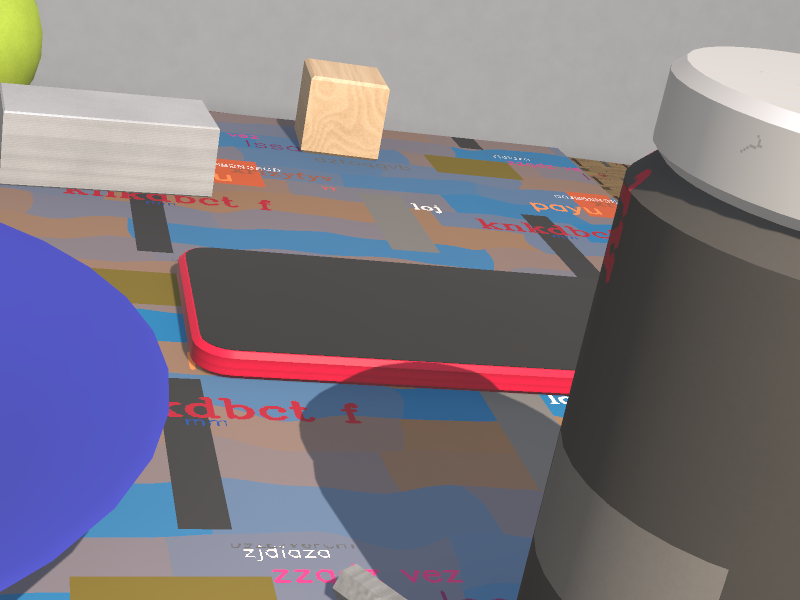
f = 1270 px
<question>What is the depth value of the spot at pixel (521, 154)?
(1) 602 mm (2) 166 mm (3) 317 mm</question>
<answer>(1)</answer>
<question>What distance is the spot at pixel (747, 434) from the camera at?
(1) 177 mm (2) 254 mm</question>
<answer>(1)</answer>
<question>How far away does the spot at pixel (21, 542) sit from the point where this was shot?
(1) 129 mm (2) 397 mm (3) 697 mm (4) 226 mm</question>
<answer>(4)</answer>
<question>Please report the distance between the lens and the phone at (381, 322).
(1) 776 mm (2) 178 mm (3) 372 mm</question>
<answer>(3)</answer>
